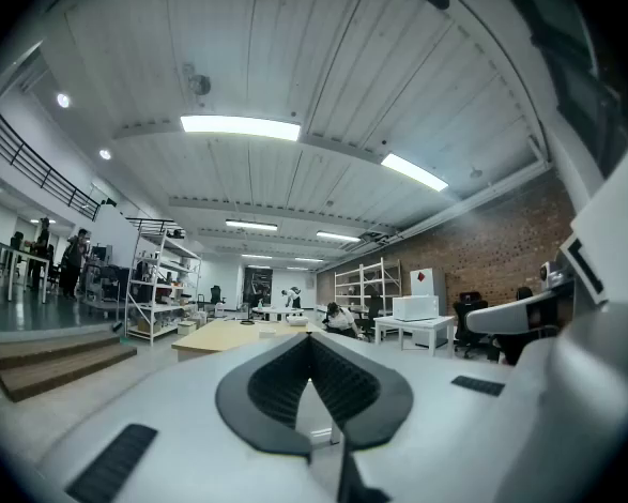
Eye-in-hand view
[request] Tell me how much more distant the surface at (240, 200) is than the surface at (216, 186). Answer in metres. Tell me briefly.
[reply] It's 0.53 m farther away.
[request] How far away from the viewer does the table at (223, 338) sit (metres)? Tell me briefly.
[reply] 0.92 m.
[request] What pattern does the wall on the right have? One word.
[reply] Brick
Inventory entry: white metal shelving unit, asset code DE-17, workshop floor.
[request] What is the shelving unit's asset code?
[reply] The asset code is DE-17.
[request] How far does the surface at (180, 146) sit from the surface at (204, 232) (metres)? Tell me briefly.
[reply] About 3.48 m apart.
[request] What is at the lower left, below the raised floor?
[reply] It is a set of wooden steps.
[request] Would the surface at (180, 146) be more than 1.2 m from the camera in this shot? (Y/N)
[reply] Y.
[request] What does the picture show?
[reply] A fisheye view past a dark gripper into a large workshop with tables, shelves, a brick wall and several people.
